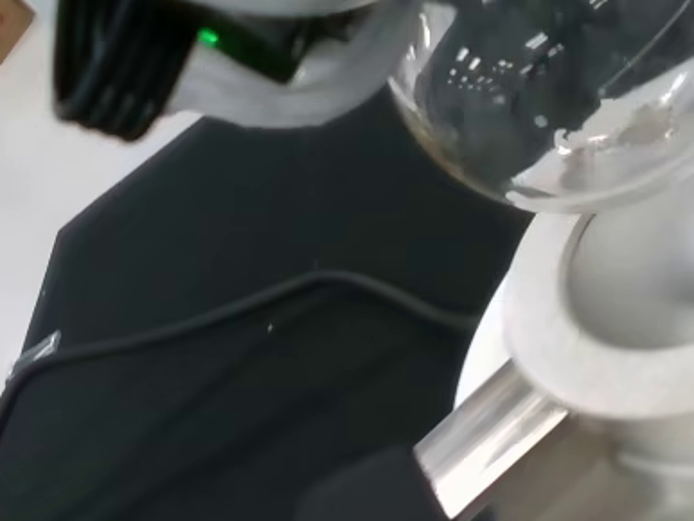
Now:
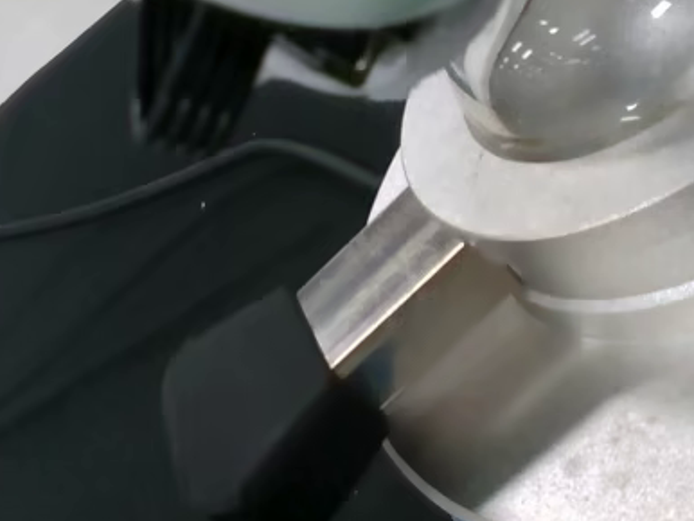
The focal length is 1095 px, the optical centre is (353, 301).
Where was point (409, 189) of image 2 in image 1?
[511, 361]
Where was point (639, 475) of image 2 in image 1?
out of view
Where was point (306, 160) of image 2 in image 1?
[370, 289]
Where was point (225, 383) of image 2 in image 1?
out of view
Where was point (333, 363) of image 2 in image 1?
[453, 514]
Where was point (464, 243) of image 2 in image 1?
[567, 412]
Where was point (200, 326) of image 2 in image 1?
[272, 445]
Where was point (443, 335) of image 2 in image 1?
[546, 489]
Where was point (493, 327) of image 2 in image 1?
[589, 482]
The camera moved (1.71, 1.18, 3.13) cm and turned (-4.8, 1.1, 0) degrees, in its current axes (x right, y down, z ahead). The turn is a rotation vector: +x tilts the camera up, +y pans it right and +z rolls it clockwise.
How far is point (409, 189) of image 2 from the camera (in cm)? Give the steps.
Match in image 1: (511, 361)
Lens distortion: small
Corrected for the turn = (511, 361) rotated by (4.8, -1.1, 0) degrees = (489, 269)
Parallax in x = 489 − 409 = 80 px
Pixels from centre = 489 − 353 = 136 px
Depth = (focal length × move right − pixels from centre × move ahead) / parallax = (1095 × 1.71 − 136 × 3.13) / 80 = (1872.45 − 425.68) / 80 = 1446.77 / 80 = 18.1 cm
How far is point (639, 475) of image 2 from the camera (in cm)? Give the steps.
Match in image 1: out of view, so can't triangulate
Estimated depth ≈ 14.6 cm
